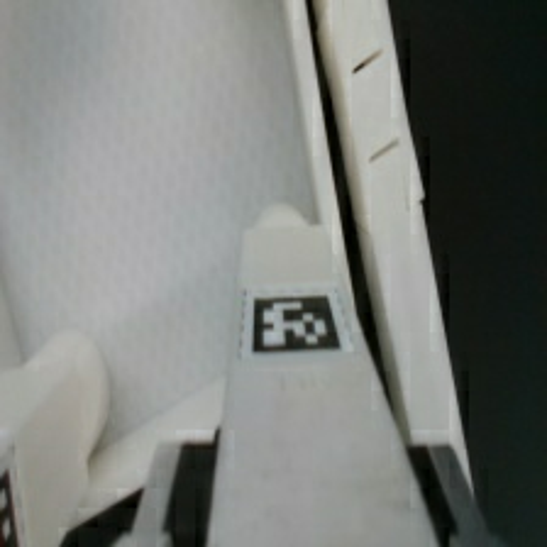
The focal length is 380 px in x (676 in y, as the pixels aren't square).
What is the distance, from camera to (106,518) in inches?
7.47

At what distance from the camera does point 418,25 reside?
0.556 feet

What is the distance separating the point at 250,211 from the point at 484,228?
10.8 cm

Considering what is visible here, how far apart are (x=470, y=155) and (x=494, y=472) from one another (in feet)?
0.29

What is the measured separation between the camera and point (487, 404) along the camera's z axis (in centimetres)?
18.7

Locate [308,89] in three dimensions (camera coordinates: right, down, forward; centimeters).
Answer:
(1.2, -3.8, 14.5)

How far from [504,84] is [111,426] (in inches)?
7.92

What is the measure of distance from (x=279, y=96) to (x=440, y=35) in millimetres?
72

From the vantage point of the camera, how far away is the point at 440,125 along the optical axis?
0.17 metres

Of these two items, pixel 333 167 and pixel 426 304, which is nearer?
pixel 426 304

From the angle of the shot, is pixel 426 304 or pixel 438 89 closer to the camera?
pixel 426 304

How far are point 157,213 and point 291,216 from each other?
0.214ft

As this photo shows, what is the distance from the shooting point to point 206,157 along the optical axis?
173 mm

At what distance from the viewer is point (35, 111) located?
0.17m

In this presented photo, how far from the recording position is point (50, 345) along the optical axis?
0.17 meters

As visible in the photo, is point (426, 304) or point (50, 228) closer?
point (426, 304)

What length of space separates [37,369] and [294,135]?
11.9cm

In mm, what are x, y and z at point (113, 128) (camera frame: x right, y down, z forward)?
(-72, -35, 171)

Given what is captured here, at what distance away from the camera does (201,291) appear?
0.587 feet

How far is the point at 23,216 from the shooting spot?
0.569 feet

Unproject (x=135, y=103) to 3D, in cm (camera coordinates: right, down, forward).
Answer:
(-6.2, -4.1, 17.0)
